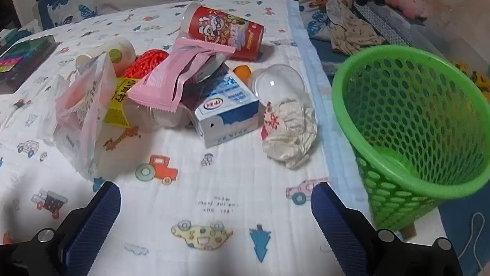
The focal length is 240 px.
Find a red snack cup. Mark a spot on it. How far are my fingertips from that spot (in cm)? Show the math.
Where the fingertips would meet: pixel (217, 183), depth ≈ 12.9 cm
Red snack cup: pixel (225, 30), depth ≈ 33.3 cm
Forward = object depth − fingertip depth = 33.3 − 12.9 = 20.4 cm
Right of the fingertips ≈ 1.4 cm
Down from the fingertips ≈ -16.0 cm
Straight-line distance = √(forward² + right² + down²) = √(20.4² + 1.4² + (-16.0)²) = 26.0 cm
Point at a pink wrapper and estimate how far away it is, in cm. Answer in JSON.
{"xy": [170, 77], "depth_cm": 22.1}
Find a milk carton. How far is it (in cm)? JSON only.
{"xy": [227, 108], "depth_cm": 23.1}
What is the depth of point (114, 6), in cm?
116.4
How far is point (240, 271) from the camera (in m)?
0.158
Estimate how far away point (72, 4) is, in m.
1.216
